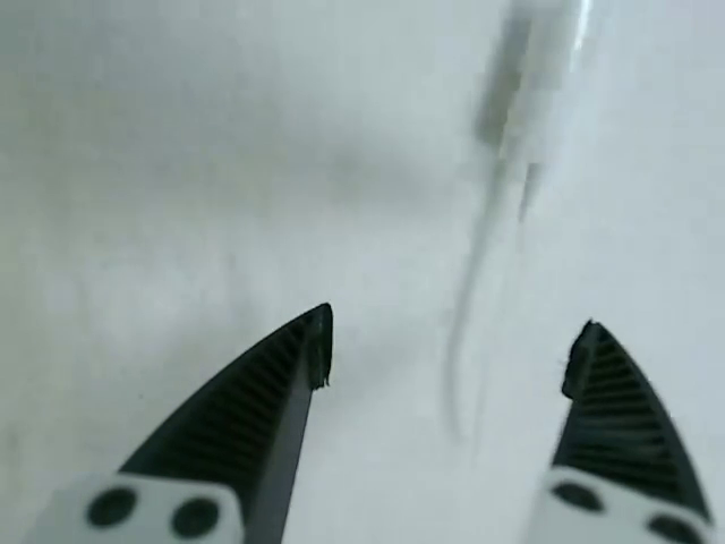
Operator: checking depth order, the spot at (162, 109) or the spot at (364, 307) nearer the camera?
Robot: the spot at (162, 109)
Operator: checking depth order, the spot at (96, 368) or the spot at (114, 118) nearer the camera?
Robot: the spot at (114, 118)
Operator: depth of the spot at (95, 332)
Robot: 16.5 centimetres
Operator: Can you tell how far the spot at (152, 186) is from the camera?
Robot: 15.2 centimetres
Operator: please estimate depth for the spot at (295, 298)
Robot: 16.6 centimetres
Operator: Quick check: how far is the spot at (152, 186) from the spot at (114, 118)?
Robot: 2.1 centimetres
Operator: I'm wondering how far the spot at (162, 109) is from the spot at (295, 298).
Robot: 6.8 centimetres
